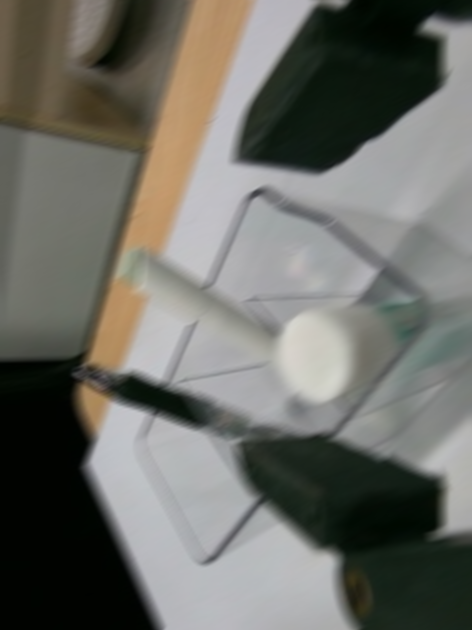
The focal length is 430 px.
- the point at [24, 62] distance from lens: 112 centimetres.
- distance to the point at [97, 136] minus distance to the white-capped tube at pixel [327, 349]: 118 centimetres.
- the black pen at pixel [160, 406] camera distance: 16 centimetres.
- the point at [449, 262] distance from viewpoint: 15 centimetres.
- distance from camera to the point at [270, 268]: 15 centimetres.
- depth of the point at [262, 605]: 29 centimetres.
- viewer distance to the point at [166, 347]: 35 centimetres.
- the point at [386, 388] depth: 12 centimetres.
